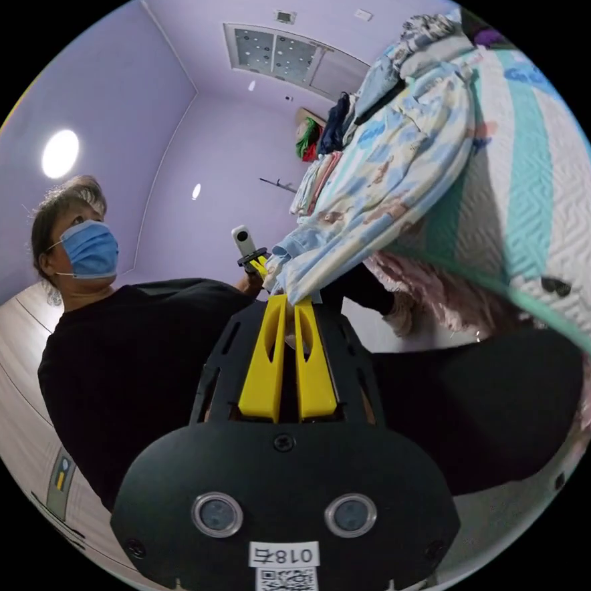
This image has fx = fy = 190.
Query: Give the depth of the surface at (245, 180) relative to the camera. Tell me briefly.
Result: The camera is 2.39 metres from the surface at (245, 180).
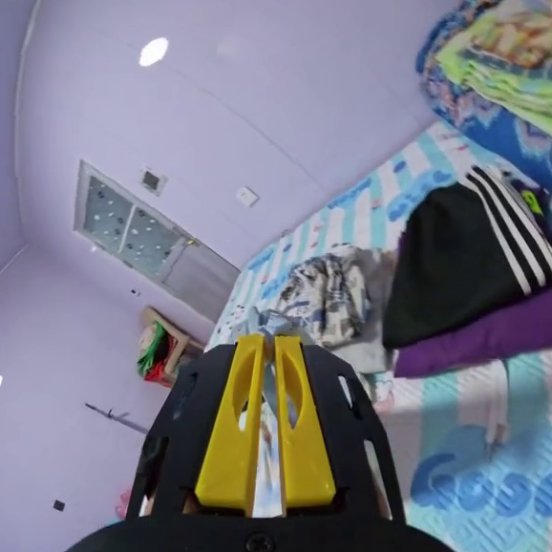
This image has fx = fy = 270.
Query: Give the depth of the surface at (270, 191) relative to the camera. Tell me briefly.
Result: The camera is 1.37 metres from the surface at (270, 191).
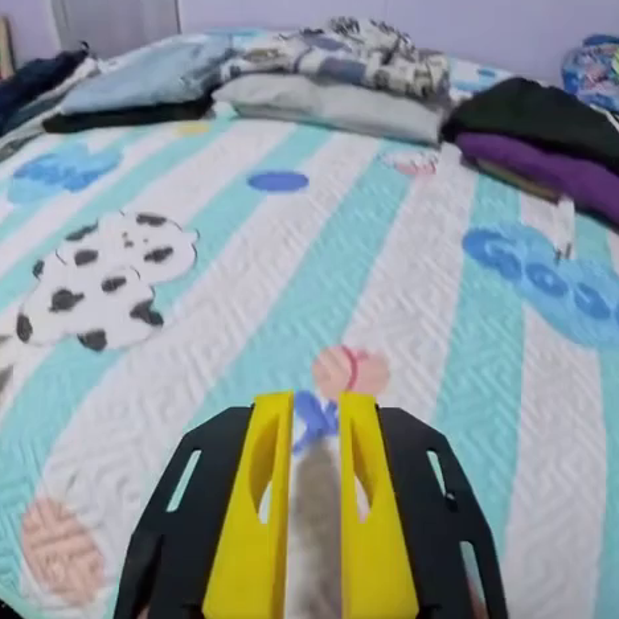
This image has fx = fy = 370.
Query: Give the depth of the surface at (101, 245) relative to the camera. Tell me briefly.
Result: The camera is 0.33 metres from the surface at (101, 245).
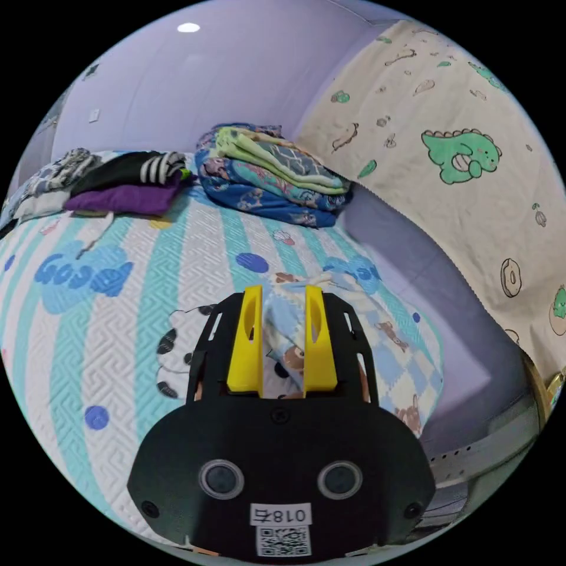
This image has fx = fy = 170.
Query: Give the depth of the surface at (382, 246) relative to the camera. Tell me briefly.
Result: The camera is 0.55 metres from the surface at (382, 246).
